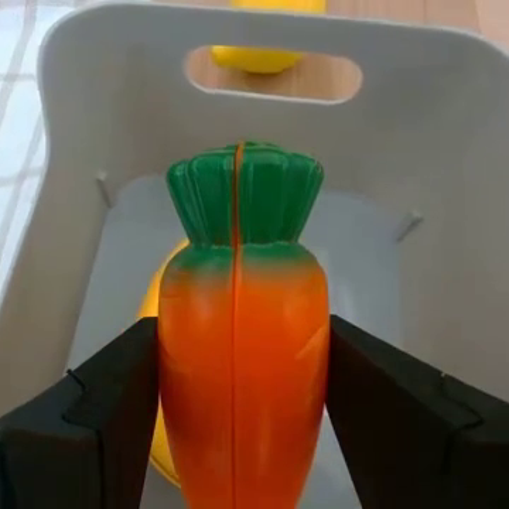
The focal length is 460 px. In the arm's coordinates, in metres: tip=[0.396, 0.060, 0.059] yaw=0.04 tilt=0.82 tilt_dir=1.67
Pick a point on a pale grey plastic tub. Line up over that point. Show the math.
Pale grey plastic tub: at (505, 225)
Going straight down, the gripper lands at: (237, 331)
Error right in the picture ≈ 0.076 m
Error up in the picture ≈ 0.032 m
Picture right, in the arm's axes = (cos(yaw), sin(yaw)) = (cos(0.04), sin(0.04)) = (0.999, 0.040)
Picture up, in the arm's axes = (-sin(yaw), cos(yaw)) = (-0.040, 0.999)
Move = error right × picture right + error up × picture up = 0.076 × (0.999, 0.040) + 0.032 × (-0.040, 0.999) = (0.075, 0.035) m
Goal = tip + move = (0.396, 0.060) + (0.075, 0.035) = (0.471, 0.095) m
Distance to move = √(0.075² + 0.035²) = 0.083 m
Lined up before the move (within 0.02 m)? 0.083 ≥ 0.02, so no
